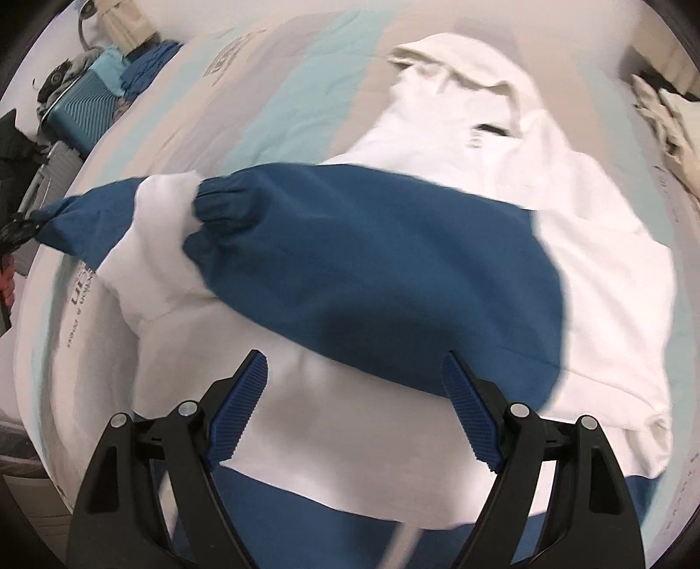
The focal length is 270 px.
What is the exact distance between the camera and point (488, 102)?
0.826 feet

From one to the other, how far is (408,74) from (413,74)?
0.42 inches

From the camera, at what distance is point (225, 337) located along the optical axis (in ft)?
0.598

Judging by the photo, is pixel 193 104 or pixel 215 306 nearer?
pixel 215 306

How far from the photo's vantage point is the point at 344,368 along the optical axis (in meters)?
0.174

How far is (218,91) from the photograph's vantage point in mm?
358

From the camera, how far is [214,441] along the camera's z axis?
0.198 feet

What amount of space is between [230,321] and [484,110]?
1.148 ft

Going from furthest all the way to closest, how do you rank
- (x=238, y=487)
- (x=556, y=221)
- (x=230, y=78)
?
(x=230, y=78)
(x=556, y=221)
(x=238, y=487)

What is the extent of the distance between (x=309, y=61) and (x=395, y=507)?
0.589 m

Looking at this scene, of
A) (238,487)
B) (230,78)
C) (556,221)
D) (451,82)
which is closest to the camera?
(238,487)

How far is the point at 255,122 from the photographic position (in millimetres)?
300

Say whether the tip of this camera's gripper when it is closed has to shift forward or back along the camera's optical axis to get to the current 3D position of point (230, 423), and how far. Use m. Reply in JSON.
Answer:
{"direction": "back", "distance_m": 0.057}

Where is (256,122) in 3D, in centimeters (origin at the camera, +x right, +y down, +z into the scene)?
(-13.4, -22.1, 30.0)

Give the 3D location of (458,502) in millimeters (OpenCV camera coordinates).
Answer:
(71, 149, 132)

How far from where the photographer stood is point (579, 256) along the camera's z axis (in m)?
0.173

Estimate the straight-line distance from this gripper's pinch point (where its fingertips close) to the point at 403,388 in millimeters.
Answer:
57

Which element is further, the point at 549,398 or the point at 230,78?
the point at 230,78

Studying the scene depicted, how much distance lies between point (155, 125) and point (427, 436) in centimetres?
65.1

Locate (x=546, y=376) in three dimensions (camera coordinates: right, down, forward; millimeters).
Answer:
(131, 62, 144)

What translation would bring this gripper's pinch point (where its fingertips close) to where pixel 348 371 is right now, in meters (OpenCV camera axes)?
(-0.006, 0.020, 0.044)

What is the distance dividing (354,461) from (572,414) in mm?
163

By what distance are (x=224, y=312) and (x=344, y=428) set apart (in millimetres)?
122

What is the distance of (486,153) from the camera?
22.6 centimetres

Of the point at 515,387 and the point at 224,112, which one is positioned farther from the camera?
the point at 224,112

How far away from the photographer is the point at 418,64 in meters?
0.288

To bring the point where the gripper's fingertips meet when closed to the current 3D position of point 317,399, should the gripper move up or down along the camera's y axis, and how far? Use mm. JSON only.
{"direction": "down", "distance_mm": 38}
